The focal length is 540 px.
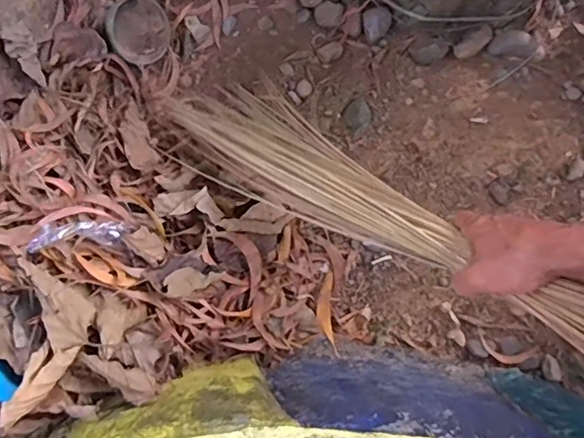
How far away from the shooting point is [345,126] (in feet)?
3.30

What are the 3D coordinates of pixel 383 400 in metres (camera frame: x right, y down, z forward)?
(0.111, 0.224, 0.695)

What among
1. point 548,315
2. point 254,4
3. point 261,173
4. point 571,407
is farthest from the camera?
point 254,4

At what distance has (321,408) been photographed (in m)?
0.68

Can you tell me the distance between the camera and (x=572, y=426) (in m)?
0.75

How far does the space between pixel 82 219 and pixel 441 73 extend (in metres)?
0.71

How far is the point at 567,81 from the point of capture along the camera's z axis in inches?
41.64

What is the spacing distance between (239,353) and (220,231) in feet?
0.63

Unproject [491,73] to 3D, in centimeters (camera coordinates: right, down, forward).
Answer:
(37.3, -27.8, 105.4)

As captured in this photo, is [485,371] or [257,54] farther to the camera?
[257,54]

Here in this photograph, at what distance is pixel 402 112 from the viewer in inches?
40.70

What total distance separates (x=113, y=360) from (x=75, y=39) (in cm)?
54.7

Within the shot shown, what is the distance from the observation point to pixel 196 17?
97.8 cm

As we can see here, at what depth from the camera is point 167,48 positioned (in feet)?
3.19

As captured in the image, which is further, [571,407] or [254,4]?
[254,4]

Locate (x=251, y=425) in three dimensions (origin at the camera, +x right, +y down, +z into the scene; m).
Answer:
(-0.050, 0.241, 0.641)

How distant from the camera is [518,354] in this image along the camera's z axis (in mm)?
949

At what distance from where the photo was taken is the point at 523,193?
1.00m

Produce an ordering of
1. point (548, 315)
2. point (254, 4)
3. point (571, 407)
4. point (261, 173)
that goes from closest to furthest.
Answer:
1. point (548, 315)
2. point (261, 173)
3. point (571, 407)
4. point (254, 4)

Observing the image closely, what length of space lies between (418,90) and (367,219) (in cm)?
49.1

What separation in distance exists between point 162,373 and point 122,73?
522 millimetres

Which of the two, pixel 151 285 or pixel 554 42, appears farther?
pixel 554 42

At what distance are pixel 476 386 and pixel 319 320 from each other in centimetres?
24.3
